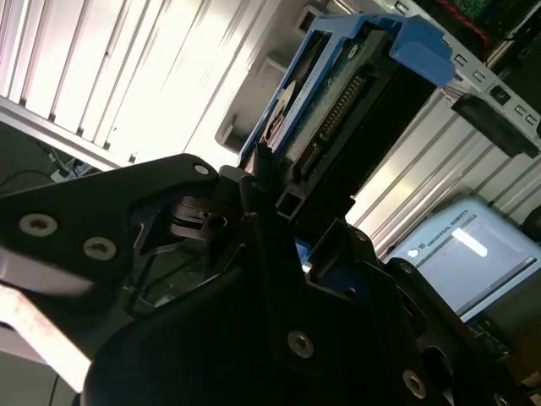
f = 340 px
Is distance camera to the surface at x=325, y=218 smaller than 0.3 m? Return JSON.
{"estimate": true}
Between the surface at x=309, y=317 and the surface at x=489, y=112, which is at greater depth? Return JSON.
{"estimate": "surface at x=489, y=112"}
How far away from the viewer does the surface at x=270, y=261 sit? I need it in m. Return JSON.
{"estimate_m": 0.081}
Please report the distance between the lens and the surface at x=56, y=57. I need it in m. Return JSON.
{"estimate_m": 0.431}
